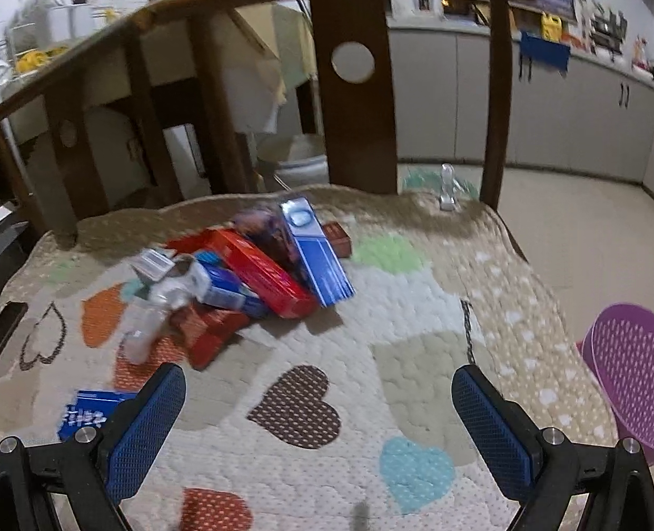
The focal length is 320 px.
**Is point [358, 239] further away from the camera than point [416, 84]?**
Nope.

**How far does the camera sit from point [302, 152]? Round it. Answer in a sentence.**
Seen from the camera, point [302, 152] lies at a depth of 108 cm.

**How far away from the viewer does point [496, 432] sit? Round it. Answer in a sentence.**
The depth at point [496, 432] is 7 cm.

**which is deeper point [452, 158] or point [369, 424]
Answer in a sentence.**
Of point [452, 158] and point [369, 424], the more remote from the camera is point [452, 158].

